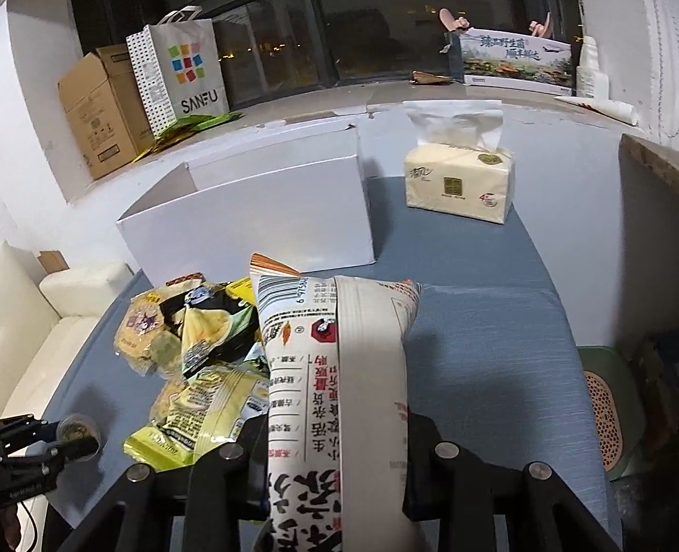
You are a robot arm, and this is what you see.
[request] Tell me the distance from the viewpoint to the tall white snack bag @ (337, 346). Answer in cm.
[reply] 9.8 cm
[request] Tell me whether point (494, 196) is closer to the camera than the cardboard box @ (101, 110).
[reply] yes
[request] How far is the tissue pack @ (460, 181) from where the picture was taken in cm?
[reply] 34.8 cm
[request] How far does the cup @ (75, 428) lie from the point of view of this shot in cm?
[reply] 18.6 cm
[request] camera to the SANFU bag @ (183, 69) distance pls
Answer in cm.
[reply] 73.5 cm
[request] Tell me the distance from the camera to the open white box @ (260, 212). Answer in cm.
[reply] 29.6 cm
[request] Compare the depth of point (274, 339) and point (316, 53). Which is farther?
[reply] point (316, 53)
[request] I need to know: is point (444, 431) over 40 cm from the camera?
[reply] no
